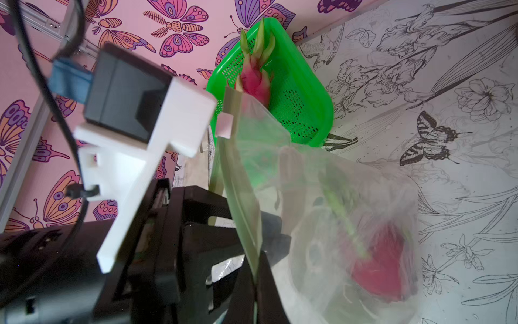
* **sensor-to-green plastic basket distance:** 44.8cm
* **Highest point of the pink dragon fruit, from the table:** 10.7cm
